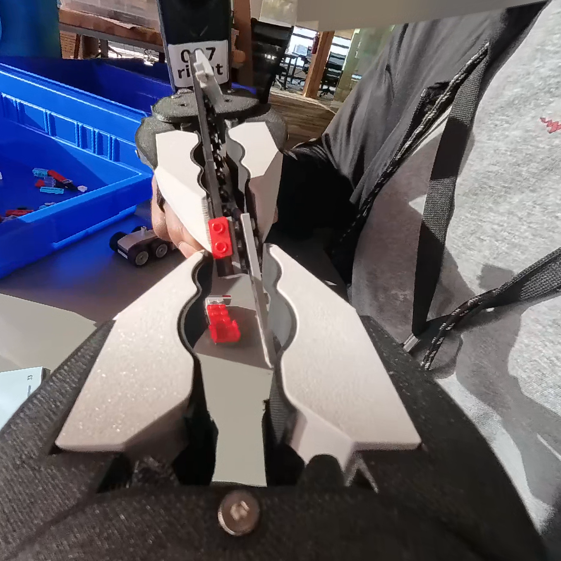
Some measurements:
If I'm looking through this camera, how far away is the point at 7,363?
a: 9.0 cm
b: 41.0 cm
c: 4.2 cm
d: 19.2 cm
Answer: d
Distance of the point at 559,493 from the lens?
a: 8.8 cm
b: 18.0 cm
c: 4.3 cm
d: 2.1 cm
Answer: b
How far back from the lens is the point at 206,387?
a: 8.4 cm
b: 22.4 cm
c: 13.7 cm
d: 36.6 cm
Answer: b
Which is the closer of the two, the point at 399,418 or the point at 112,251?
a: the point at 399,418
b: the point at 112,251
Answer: a
